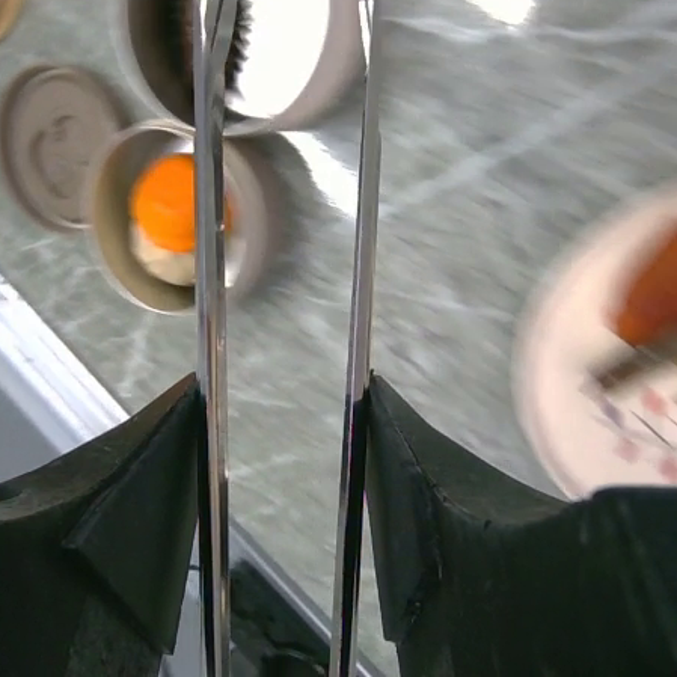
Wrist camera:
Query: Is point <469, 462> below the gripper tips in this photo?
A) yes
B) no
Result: A)
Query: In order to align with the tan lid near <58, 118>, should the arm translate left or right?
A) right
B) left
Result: B)
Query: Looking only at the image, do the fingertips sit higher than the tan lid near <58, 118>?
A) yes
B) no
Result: B)
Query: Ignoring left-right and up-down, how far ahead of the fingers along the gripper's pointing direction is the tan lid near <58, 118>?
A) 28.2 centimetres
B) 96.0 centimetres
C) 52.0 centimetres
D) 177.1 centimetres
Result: A)
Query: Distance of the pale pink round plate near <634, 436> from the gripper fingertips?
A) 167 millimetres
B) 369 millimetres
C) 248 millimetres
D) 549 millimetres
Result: C)
